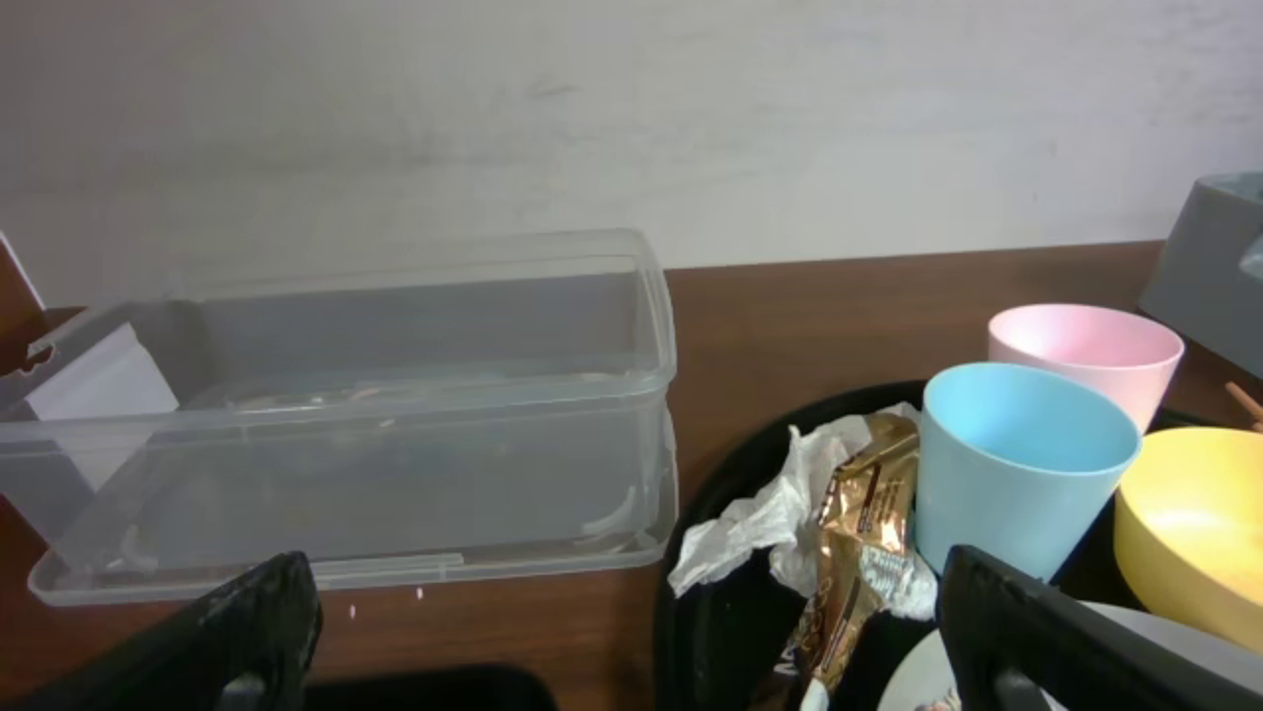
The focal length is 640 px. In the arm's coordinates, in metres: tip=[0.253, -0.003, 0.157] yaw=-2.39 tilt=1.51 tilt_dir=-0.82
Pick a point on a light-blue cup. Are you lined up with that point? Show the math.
Light-blue cup: at (1029, 437)
Where the gripper would land, going straight down: below the image
Error right in the image ≈ 0.180 m
Error up in the image ≈ 0.172 m
Image right, in the arm's axes = (cos(yaw), sin(yaw)) = (cos(-2.39), sin(-2.39)) = (-0.731, -0.683)
Image up, in the arm's axes = (-sin(yaw), cos(yaw)) = (0.683, -0.731)
Move = error right × image right + error up × image up = 0.180 × (-0.731, -0.683) + 0.172 × (0.683, -0.731) = (-0.014, -0.249) m
Target = tip + move = (0.253, -0.003) + (-0.014, -0.249) = (0.239, -0.252) m
Distance to move = √((-0.014)² + (-0.249)²) = 0.249 m
Lined up (within 0.02 m)? 0.249 ≥ 0.02, so no
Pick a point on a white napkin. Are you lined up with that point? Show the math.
White napkin: at (760, 522)
Where the gripper would land, going straight down: below the image
Error right in the image ≈ 0.052 m
Error up in the image ≈ 0.146 m
Image right, in the arm's axes = (cos(yaw), sin(yaw)) = (cos(-2.39), sin(-2.39)) = (-0.731, -0.683)
Image up, in the arm's axes = (-sin(yaw), cos(yaw)) = (0.683, -0.731)
Move = error right × image right + error up × image up = 0.052 × (-0.731, -0.683) + 0.146 × (0.683, -0.731) = (0.062, -0.142) m
Target = tip + move = (0.253, -0.003) + (0.062, -0.142) = (0.315, -0.145) m
Distance to move = √(0.062² + (-0.142)²) = 0.155 m
Lined up (within 0.02 m)? 0.155 ≥ 0.02, so no
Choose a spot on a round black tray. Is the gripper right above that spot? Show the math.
Round black tray: at (721, 629)
Where the gripper would land, going straight down: below the image
Error right in the image ≈ 0.031 m
Error up in the image ≈ 0.115 m
Image right, in the arm's axes = (cos(yaw), sin(yaw)) = (cos(-2.39), sin(-2.39)) = (-0.731, -0.683)
Image up, in the arm's axes = (-sin(yaw), cos(yaw)) = (0.683, -0.731)
Move = error right × image right + error up × image up = 0.031 × (-0.731, -0.683) + 0.115 × (0.683, -0.731) = (0.056, -0.105) m
Target = tip + move = (0.253, -0.003) + (0.056, -0.105) = (0.309, -0.108) m
Distance to move = √(0.056² + (-0.105)²) = 0.119 m
Lined up (within 0.02 m)? 0.119 ≥ 0.02, so no
